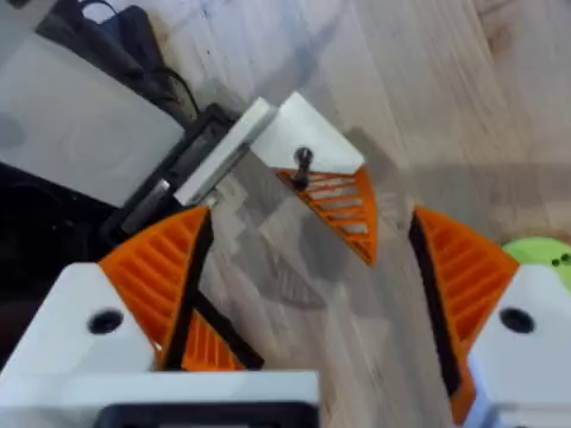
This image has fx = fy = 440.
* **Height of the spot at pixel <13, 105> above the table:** 0.262 m
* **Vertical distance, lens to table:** 0.405 m
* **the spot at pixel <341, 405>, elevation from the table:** 0.000 m
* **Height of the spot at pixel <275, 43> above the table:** 0.000 m
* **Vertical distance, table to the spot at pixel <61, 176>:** 0.234 m
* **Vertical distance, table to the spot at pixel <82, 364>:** 0.343 m
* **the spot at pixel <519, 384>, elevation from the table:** 0.324 m
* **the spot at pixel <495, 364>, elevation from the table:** 0.320 m
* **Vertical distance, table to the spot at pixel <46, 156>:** 0.244 m
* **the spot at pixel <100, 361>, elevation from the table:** 0.341 m
